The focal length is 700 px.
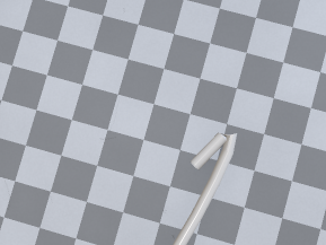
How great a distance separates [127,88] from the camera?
26.2 cm

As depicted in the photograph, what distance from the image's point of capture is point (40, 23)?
10.44 inches

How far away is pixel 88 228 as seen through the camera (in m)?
0.253

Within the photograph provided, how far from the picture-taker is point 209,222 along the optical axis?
0.255 m

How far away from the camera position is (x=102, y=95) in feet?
0.857
